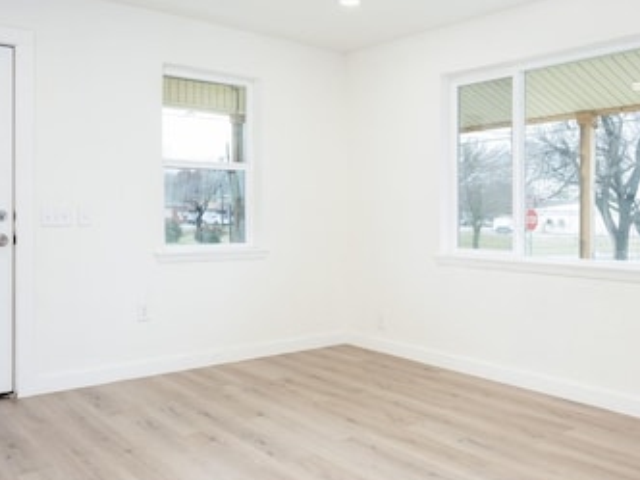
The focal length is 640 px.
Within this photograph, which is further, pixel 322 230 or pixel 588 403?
pixel 322 230

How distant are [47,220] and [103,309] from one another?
705 mm

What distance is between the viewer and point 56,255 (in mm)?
4427

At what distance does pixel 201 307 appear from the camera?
505cm

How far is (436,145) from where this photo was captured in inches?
193

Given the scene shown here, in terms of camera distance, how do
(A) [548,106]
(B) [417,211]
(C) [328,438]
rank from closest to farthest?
1. (C) [328,438]
2. (A) [548,106]
3. (B) [417,211]

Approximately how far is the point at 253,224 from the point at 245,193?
0.87ft

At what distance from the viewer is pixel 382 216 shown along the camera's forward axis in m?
5.42

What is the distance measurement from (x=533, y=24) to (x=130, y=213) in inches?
122

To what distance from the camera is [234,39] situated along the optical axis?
5115mm

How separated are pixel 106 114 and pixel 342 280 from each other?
2.40 meters

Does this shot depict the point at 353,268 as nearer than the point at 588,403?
No

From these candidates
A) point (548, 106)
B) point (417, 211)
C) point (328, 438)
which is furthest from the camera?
point (417, 211)

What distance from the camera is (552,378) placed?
4048 mm

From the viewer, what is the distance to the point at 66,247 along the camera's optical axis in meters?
4.46

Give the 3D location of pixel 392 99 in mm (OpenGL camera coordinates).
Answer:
(619, 1188, -5278)

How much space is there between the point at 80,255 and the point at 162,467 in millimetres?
1899

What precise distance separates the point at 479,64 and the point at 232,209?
229 centimetres

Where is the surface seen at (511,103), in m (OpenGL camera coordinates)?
(1.40, 0.99, -4.45)

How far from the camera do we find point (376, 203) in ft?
18.0

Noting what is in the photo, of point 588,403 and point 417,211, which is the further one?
point 417,211

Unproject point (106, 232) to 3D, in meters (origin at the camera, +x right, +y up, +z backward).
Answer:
(-1.45, 0.06, -4.61)

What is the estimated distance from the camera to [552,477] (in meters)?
2.83
